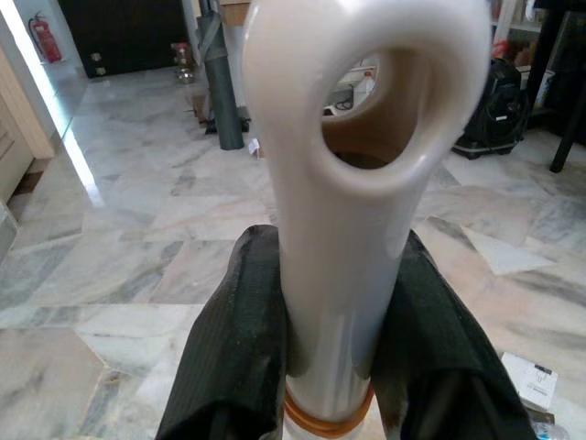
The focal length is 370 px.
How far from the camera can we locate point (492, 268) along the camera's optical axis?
3.928 feet

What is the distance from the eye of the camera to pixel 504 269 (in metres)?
1.19

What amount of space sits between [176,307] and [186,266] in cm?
17.9

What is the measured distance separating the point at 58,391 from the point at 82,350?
4.49 inches

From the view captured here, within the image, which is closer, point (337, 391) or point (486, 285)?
point (337, 391)

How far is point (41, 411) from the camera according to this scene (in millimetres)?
884

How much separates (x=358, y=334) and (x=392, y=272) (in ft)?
0.04

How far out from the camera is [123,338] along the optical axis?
1033mm

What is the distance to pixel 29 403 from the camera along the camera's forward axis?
0.90 metres

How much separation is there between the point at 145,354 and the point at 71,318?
292 mm

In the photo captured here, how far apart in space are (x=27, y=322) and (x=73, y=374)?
11.00 inches

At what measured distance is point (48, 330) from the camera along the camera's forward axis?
106.9 centimetres

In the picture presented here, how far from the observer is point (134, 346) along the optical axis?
39.76 inches

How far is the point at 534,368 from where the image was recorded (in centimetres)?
87.9

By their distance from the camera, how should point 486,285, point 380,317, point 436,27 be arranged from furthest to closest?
point 486,285
point 380,317
point 436,27

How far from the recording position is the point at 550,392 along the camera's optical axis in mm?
828

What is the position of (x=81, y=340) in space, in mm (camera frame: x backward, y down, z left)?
(-1034, 340, 603)

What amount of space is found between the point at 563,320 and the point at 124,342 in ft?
3.96

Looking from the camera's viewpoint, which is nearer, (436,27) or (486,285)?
(436,27)

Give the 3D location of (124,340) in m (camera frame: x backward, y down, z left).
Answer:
(-1.027, 0.337, 0.479)

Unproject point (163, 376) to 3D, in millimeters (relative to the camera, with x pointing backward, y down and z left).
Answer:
(-938, 398, 340)

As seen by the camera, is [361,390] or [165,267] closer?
[361,390]

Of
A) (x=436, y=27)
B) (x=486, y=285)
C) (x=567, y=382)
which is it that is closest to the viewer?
(x=436, y=27)
